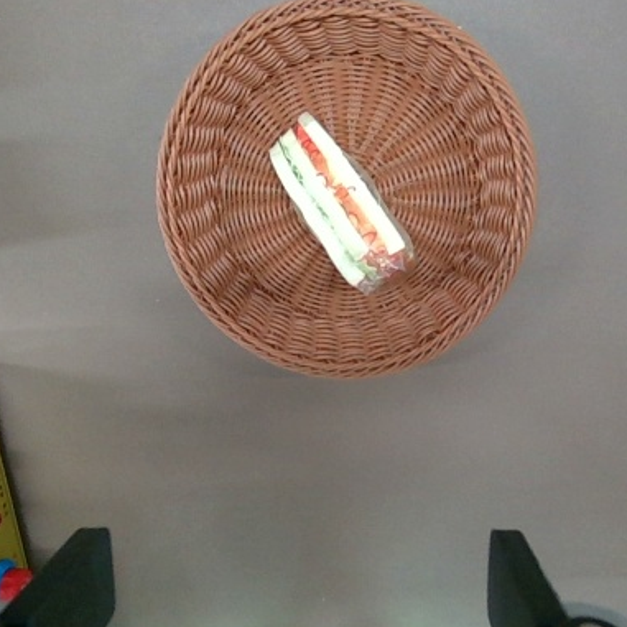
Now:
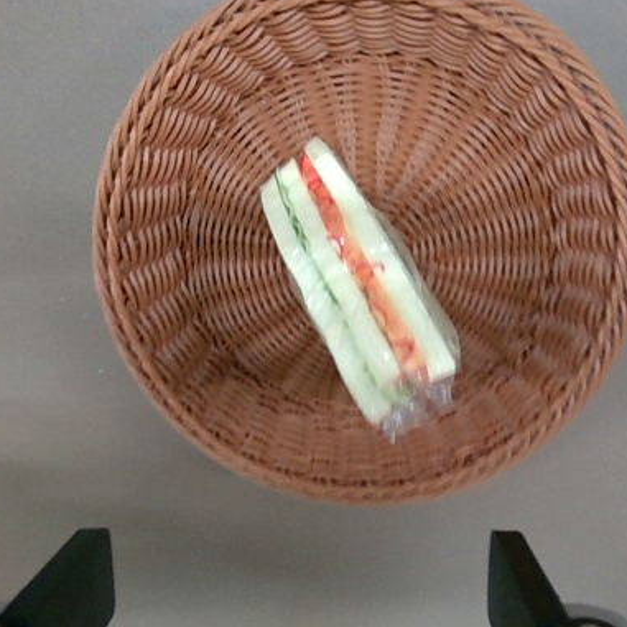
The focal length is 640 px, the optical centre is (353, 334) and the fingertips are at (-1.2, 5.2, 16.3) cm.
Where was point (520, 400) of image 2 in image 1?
[463, 292]
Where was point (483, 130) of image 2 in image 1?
[420, 101]
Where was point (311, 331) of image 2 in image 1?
[310, 251]
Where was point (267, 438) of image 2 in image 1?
[283, 334]
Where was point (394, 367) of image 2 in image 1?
[364, 248]
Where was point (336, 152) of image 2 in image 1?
[319, 121]
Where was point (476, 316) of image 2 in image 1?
[428, 235]
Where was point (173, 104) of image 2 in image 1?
[208, 94]
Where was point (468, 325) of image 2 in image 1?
[423, 242]
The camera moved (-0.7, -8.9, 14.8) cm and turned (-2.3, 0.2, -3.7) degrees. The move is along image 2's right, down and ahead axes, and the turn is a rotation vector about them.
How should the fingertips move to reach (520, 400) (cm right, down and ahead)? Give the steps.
Same point in image 1: (463, 292)
Lens distortion: small
Without the rotation = (463, 292) rotated by (2.3, -0.2, 3.7) degrees = (464, 273)
Parallax in y = 273 − 400 = -127 px
Pixels from centre = 273 − 334 = -61 px
Depth = (focal length × move down − pixels from centre × move ahead) / parallax = (640 × (-8.9) − (-61) × 14.8) / (-127) = (-5696 − (-902.8)) / (-127) = -4793.2 / (-127) = 37.7 cm
Right of the camera = (x − centre x) × depth / focal length = (520 − 353) × 37.7 / 640 = 9.8 cm
Down from the camera = (y − centre y) × depth / focal length = (400 − 334) × 37.7 / 640 = 3.9 cm
From the fingertips = (right, down, depth) − fingertips = (9.8, 3.9, 37.7) − (-1.2, 5.2, 16.3) = (11.0, -1.3, 21.4) cm
Is that point where the fingertips would close? no
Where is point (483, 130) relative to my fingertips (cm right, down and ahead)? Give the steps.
Same point in image 1: (420, 101)
Lens distortion: small
Without the rotation = (420, 101) rotated by (2.3, -0.2, 3.7) degrees = (435, 76)
Parallax in y = 76 − 130 = -54 px
Pixels from centre = 76 − 334 = -258 px
Depth = (focal length × move down − pixels from centre × move ahead) / parallax = (640 × (-8.9) − (-258) × 14.8) / (-54) = (-5696 − (-3818.4)) / (-54) = -1877.6 / (-54) = 34.8 cm
Right of the camera = (x − centre x) × depth / focal length = (483 − 353) × 34.8 / 640 = 7.1 cm
Down from the camera = (y − centre y) × depth / focal length = (130 − 334) × 34.8 / 640 = -11.1 cm
From the fingertips = (right, down, depth) − fingertips = (7.1, -11.1, 34.8) − (-1.2, 5.2, 16.3) = (8.3, -16.3, 18.5) cm
Is that point where the fingertips would close? no
